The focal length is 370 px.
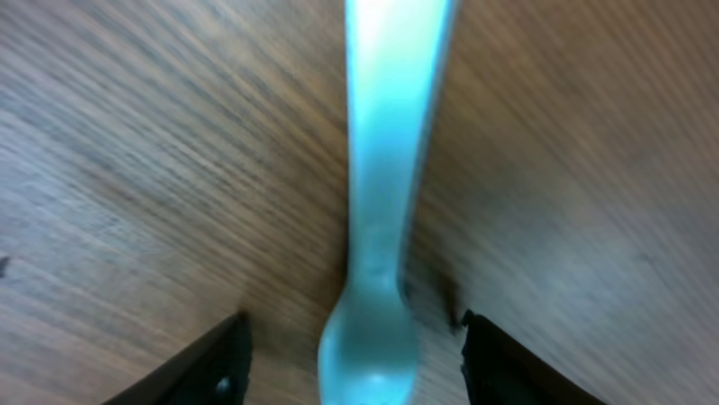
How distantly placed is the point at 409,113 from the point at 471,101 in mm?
14

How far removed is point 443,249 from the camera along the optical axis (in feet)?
0.30

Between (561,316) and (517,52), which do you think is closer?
(517,52)

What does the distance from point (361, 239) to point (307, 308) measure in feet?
0.08

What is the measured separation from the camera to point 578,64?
7.9 centimetres

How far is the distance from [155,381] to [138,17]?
0.07 m

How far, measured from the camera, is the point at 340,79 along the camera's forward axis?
77 millimetres

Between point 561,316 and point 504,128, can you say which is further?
point 561,316

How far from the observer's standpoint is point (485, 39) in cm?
7.6

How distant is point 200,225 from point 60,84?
0.130 ft

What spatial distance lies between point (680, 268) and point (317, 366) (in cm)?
10.5

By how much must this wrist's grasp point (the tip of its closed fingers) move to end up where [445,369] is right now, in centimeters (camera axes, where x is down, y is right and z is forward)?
(1.5, 2.6, 1.2)

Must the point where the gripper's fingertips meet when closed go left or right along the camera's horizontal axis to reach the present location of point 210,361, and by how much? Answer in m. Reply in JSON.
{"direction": "left", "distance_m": 0.028}

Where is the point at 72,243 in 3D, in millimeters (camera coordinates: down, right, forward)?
(9, -68, 86)

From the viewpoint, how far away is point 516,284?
9.8 centimetres

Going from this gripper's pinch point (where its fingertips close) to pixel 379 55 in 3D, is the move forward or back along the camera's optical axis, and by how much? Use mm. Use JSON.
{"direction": "back", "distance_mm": 22}

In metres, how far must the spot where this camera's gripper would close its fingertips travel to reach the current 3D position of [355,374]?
0.01

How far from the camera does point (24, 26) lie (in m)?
0.07

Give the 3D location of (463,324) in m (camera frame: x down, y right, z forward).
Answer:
(0.034, 0.029, 0.101)

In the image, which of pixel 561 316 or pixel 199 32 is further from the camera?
pixel 561 316

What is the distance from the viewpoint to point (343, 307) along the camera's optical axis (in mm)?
94

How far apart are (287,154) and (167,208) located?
3.1 cm

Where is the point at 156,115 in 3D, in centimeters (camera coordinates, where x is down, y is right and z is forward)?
(-1.9, -4.3, 7.7)

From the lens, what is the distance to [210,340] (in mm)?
77

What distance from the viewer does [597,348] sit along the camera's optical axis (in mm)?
108
